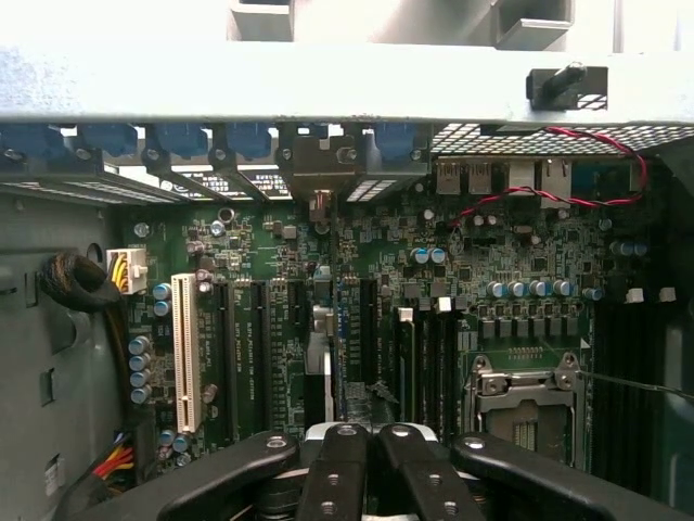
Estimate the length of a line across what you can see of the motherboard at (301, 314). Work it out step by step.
True span ≈ 27.3 cm
Edges: (131, 316), (594, 313)
Span in the image = √((594 − 131)² + (316 − 313)²) = 463 px
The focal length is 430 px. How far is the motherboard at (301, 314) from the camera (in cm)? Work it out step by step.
Depth = focal length × true span / span in the image = 430 × 27.3 / 463 = 25.4 cm
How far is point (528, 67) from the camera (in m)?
0.096
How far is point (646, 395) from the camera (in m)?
0.264
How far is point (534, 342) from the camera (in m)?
0.257
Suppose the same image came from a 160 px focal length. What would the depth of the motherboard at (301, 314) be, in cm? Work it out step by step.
Depth = focal length × true span / span in the image = 160 × 27.3 / 463 = 9.4 cm
